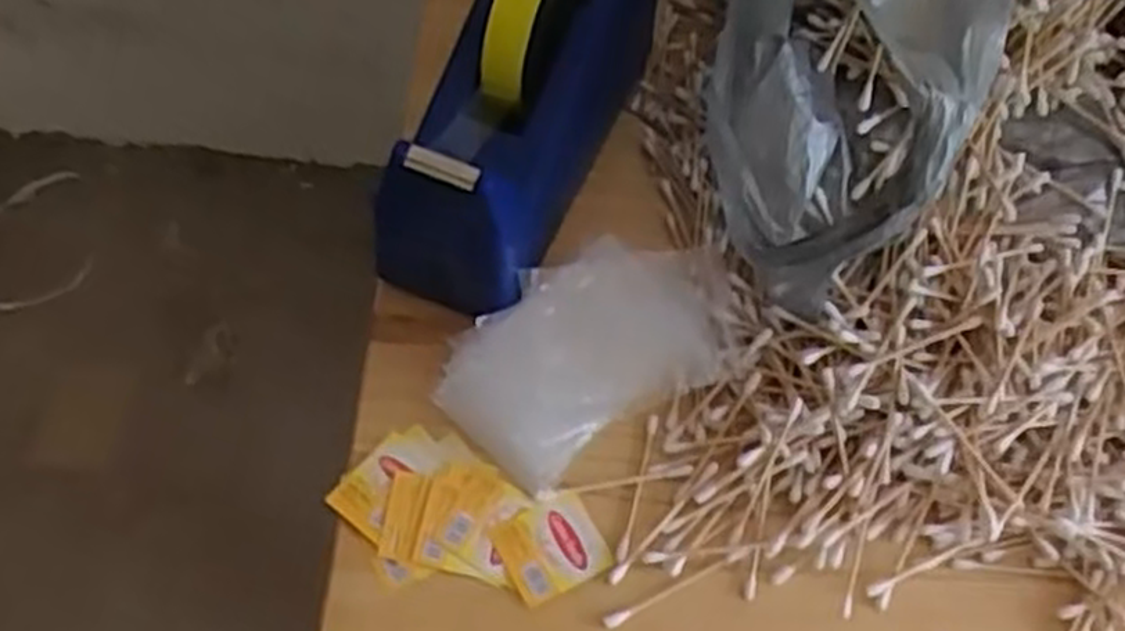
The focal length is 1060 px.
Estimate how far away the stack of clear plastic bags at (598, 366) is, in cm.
48.6
